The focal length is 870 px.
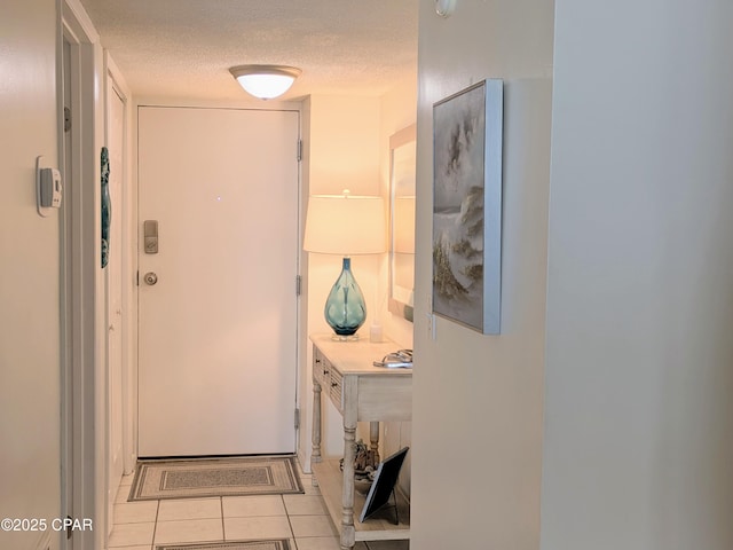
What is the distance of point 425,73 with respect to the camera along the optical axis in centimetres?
240

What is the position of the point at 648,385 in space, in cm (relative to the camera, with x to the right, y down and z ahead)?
(53, 21, 163)

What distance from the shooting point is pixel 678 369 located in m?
1.65

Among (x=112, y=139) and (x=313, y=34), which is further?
(x=112, y=139)

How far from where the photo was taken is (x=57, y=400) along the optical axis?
2.38 metres

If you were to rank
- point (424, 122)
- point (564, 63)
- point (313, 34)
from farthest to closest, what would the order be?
point (313, 34), point (424, 122), point (564, 63)

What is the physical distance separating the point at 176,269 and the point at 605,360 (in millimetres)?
3702

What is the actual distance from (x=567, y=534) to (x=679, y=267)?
0.54 metres

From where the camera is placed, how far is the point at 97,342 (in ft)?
10.4

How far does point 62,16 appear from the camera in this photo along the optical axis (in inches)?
97.5

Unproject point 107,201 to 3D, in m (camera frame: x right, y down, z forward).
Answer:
(-1.03, -0.29, 3.44)

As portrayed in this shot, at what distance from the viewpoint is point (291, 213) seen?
5.07 metres

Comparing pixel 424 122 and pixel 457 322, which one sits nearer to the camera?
pixel 457 322

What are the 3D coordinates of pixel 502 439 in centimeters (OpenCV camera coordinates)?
(28, 34, 180)

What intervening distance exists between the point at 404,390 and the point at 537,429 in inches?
77.1

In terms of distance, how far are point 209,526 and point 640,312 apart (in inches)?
113

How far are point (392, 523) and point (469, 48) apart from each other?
2260 mm

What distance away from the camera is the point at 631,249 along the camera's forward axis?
63.4 inches

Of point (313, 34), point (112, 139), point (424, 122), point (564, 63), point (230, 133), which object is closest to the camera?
point (564, 63)

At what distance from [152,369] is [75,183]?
2.16m

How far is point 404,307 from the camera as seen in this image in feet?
13.3

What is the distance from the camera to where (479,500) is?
1962 mm

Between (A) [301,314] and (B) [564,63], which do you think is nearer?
(B) [564,63]
